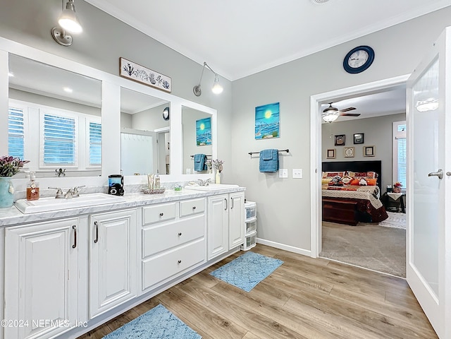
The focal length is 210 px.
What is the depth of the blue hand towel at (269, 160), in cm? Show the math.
Edges: (269, 149), (269, 172)
True size ≈ 34.1 cm
Size in the image = 172 − 149 = 23 px
Distance = focal length × true size ÷ size in the image = 210 × 34.1 ÷ 23 = 311.3 cm
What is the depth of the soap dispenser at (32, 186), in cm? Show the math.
Edges: (32, 171), (32, 200)
True size ≈ 21.2 cm
Size in the image = 200 − 171 = 29 px
Distance = focal length × true size ÷ size in the image = 210 × 21.2 ÷ 29 = 153.5 cm
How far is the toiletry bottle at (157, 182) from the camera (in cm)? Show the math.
Edges: (157, 173), (157, 189)
True size ≈ 17.0 cm
Size in the image = 189 − 173 = 16 px
Distance = focal length × true size ÷ size in the image = 210 × 17.0 ÷ 16 = 223.1 cm
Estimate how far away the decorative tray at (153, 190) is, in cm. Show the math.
Edges: (141, 190), (165, 190)
True size ≈ 24.4 cm
Size in the image = 165 − 141 = 24 px
Distance = focal length × true size ÷ size in the image = 210 × 24.4 ÷ 24 = 213.5 cm
